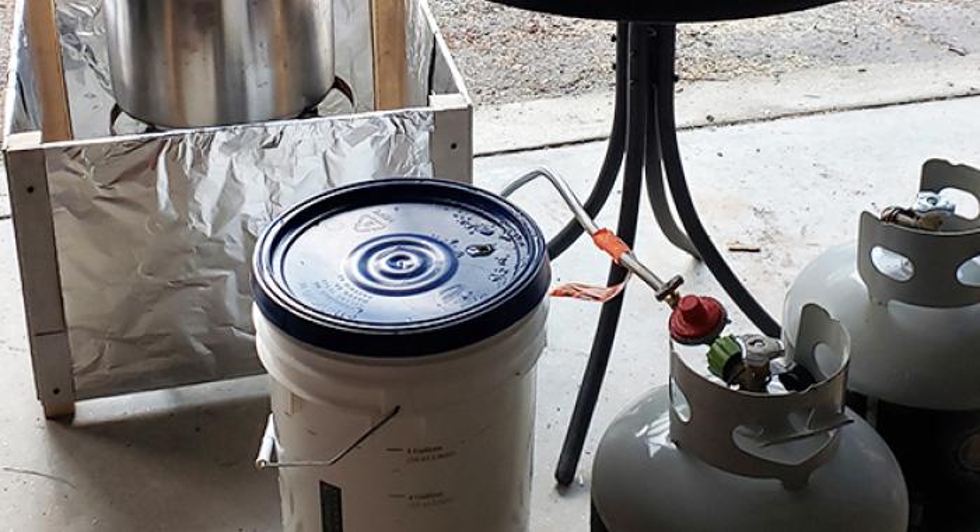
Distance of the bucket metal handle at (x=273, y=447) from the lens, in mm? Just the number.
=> 2303
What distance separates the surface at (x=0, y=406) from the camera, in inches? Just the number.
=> 104.5
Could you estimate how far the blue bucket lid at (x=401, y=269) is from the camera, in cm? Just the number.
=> 220.5
